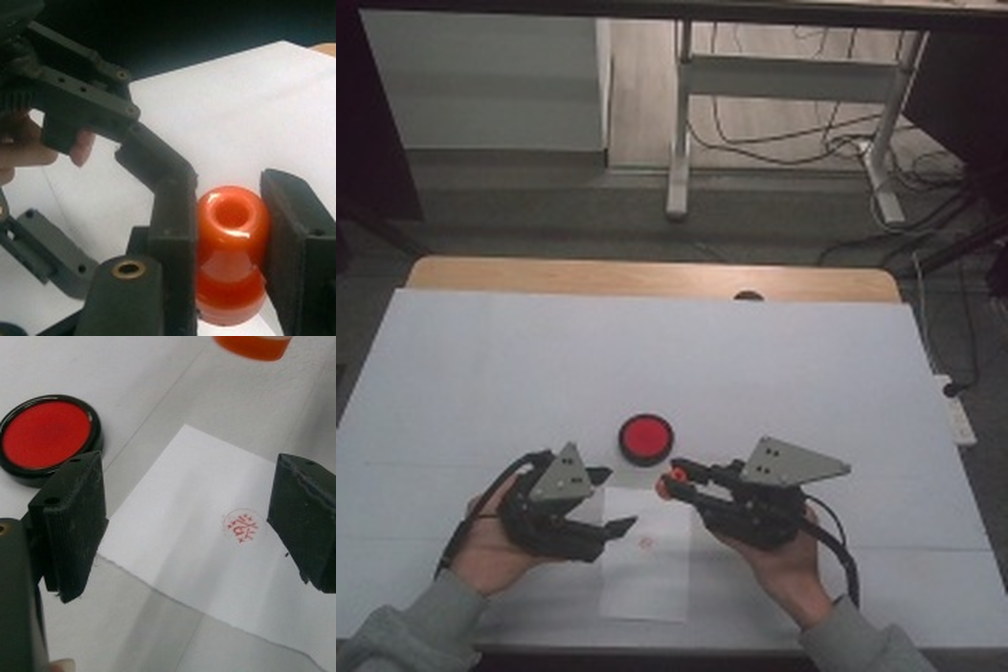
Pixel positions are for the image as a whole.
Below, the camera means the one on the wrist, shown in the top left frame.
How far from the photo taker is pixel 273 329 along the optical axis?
203 mm

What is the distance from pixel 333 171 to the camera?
0.31 metres

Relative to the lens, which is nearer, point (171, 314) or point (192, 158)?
point (171, 314)

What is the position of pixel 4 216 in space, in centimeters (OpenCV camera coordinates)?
(-5.6, 1.7, 14.4)

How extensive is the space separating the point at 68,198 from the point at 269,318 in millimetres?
186

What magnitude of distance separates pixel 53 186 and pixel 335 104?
0.936 ft

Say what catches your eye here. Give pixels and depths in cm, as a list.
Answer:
- glossy orange stamp (229, 254): 8.1 cm

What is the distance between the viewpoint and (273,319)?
0.21 meters

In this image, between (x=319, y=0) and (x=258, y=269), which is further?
(x=319, y=0)

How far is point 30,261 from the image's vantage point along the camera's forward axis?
146 mm

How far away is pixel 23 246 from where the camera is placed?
0.15 metres

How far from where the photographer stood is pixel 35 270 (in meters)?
0.15

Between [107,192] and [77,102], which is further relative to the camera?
[107,192]

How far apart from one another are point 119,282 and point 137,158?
13.8 cm

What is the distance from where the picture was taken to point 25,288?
25.2cm

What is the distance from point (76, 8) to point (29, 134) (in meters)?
0.62

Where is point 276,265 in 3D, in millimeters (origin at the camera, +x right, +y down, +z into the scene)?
(21, 19, 77)

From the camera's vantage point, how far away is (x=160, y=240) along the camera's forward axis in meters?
0.07
